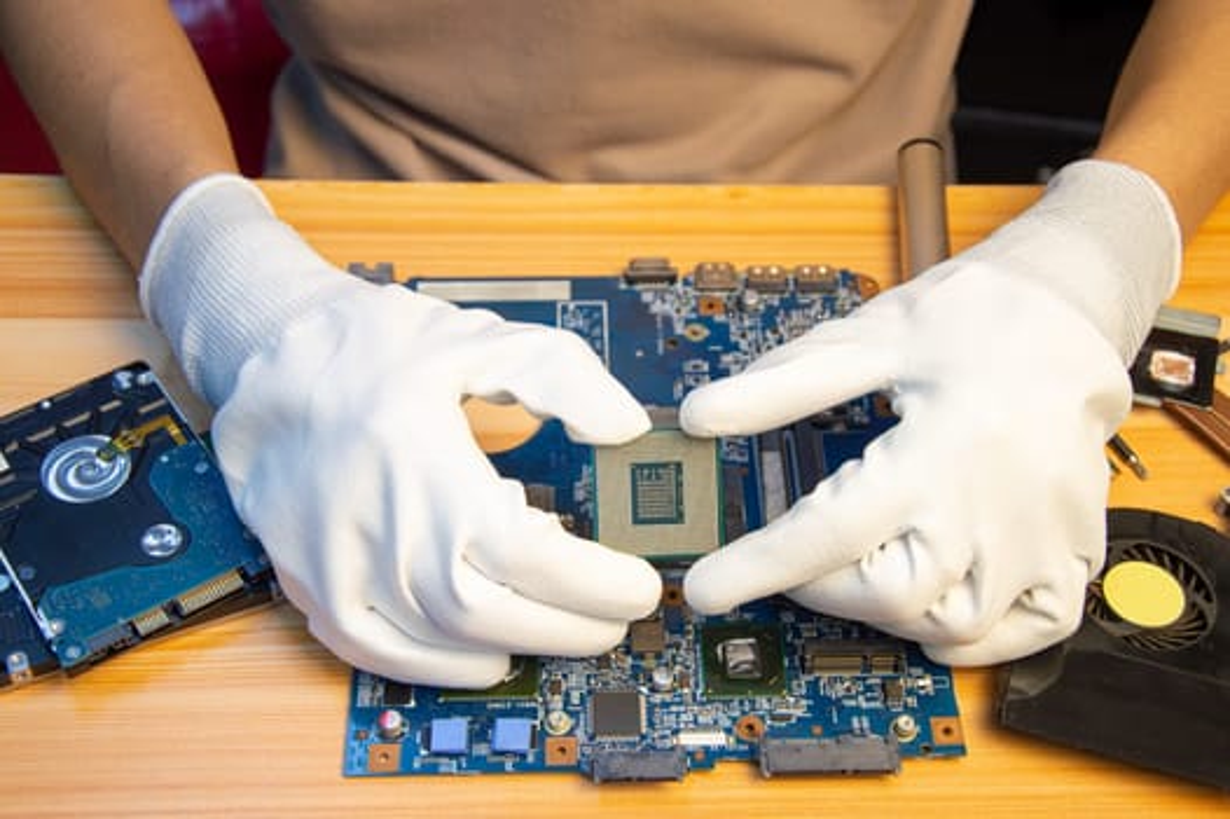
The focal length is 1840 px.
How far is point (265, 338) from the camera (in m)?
0.53
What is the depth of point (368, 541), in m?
0.51
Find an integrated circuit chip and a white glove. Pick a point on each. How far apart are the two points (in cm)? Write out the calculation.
Integrated circuit chip: at (660, 494), depth ≈ 50.9 cm
White glove: at (389, 448), depth ≈ 49.6 cm
Gap in the image plane ≈ 7.5 cm
Depth gap = 50.9 - 49.6 = 1.3 cm
Total distance = √(gap in the image plane² + depth gap²) = √(7.5² + 1.3²) = 7.6 cm
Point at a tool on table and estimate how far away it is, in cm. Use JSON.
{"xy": [922, 207], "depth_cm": 60.4}
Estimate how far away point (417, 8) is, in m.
0.62
